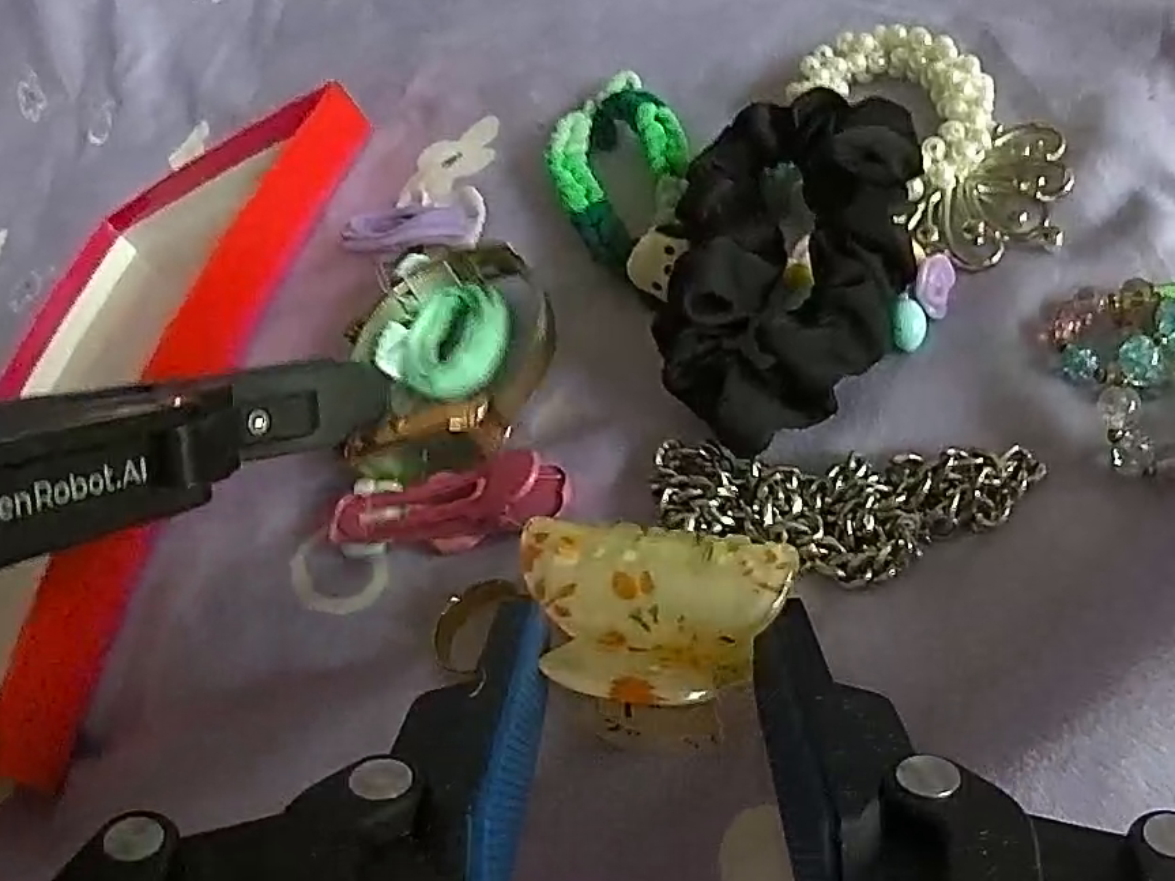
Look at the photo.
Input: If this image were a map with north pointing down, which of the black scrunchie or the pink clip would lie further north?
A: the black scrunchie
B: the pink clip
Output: B
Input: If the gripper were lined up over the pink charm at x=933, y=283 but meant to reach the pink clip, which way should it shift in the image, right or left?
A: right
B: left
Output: B
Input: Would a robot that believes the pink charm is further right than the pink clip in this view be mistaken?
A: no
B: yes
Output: A
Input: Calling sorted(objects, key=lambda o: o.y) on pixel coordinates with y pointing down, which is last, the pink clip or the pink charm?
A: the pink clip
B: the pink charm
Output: A
